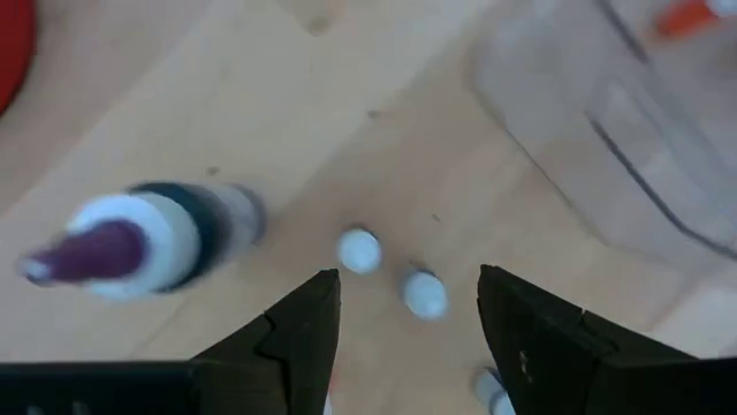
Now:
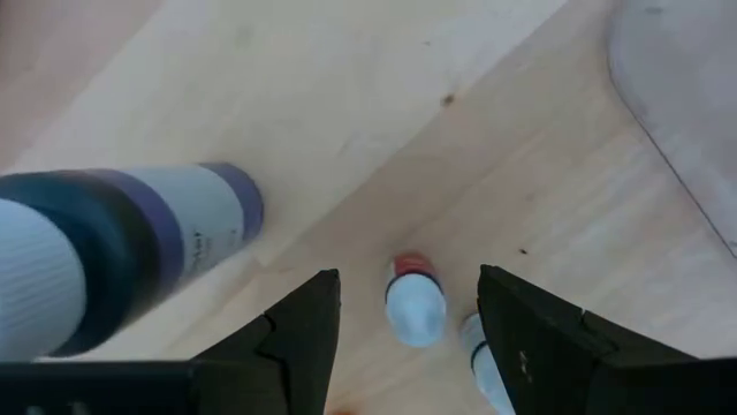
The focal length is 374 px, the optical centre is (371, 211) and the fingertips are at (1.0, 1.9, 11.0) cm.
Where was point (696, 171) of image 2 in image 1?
[542, 154]
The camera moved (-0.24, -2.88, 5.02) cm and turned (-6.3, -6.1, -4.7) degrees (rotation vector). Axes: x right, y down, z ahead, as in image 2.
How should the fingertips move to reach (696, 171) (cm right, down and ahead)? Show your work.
Same point in image 1: (542, 154)
Lens distortion: small
With the camera's turn undone = (542, 154) rotated by (6.3, 6.1, 4.7) degrees = (604, 124)
Shift in x = 604 − 696 = -92 px
Pixels from centre = 604 − 371 = 233 px
Depth = (focal length × move right − pixels from centre × move ahead) ÷ shift = (374 × (-0.24) − 233 × 5.02) ÷ (-92) = (-89.76 − 1169.66) ÷ (-92) = -1259.42 ÷ (-92) = 13.7 cm
Right of the camera ≈ 12.1 cm
Down from the camera ≈ -1.5 cm
From the fingertips = (right, down, depth) − fingertips = (12.1, -1.5, 13.7) − (1.0, 1.9, 11.0) = (11.1, -3.4, 2.7) cm
If I closed now, would that point be between the fingertips? no
